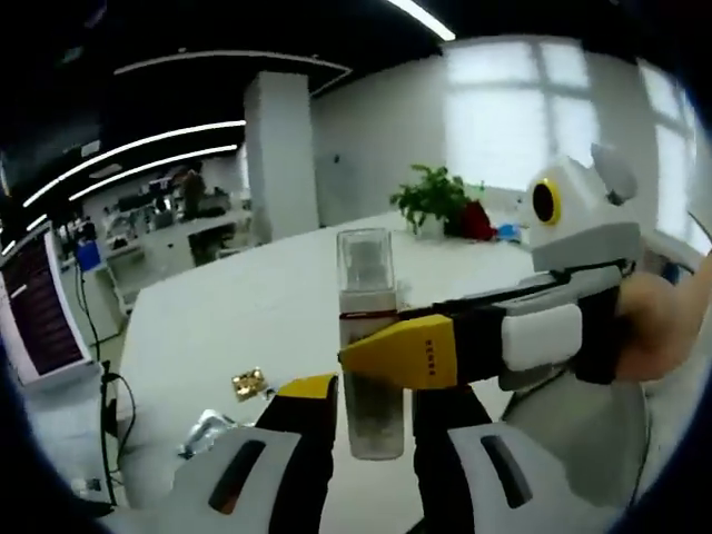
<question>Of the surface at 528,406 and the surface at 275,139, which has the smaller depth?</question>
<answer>surface at 528,406</answer>
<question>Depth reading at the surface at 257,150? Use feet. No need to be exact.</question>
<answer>8</answer>
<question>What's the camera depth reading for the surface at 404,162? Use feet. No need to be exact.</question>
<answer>9</answer>
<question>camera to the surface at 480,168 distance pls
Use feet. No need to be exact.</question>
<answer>7</answer>
